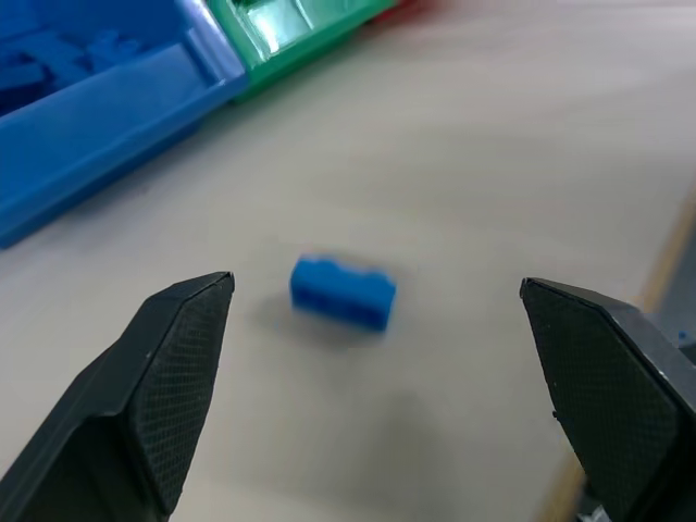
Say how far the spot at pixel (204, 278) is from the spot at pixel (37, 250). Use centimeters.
13 centimeters
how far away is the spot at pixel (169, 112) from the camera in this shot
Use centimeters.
17 centimeters
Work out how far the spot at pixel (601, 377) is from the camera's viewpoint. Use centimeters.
7 centimeters
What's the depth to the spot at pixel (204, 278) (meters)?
0.09 meters
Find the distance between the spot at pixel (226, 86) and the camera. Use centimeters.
18 centimeters
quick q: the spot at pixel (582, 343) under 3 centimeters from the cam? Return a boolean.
False
